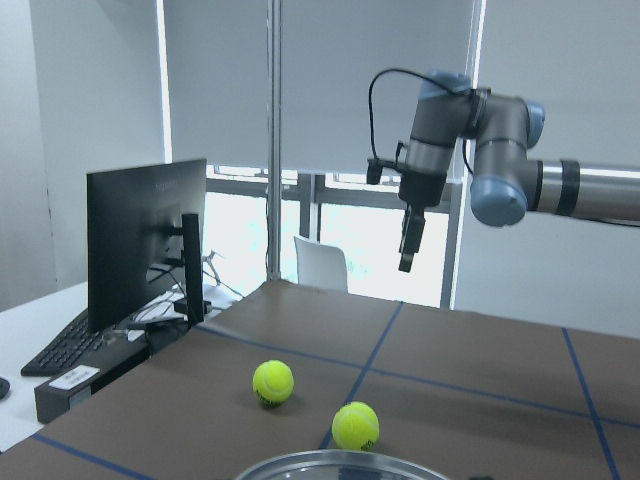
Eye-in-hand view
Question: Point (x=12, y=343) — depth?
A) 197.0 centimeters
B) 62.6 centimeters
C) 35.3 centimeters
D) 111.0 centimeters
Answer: D)

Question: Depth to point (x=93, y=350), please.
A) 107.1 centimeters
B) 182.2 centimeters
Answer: A)

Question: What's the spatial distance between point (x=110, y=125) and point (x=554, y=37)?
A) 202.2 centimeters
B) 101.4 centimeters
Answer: A)

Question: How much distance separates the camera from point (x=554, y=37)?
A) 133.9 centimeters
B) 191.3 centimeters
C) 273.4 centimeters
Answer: B)

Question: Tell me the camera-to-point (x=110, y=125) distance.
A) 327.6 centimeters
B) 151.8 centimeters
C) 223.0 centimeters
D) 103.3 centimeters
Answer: C)

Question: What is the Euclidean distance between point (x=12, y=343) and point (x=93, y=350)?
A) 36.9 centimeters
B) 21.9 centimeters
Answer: B)

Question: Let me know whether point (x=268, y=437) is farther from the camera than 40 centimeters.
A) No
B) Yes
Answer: B)

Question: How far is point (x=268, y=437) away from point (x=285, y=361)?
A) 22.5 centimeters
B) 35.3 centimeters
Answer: A)

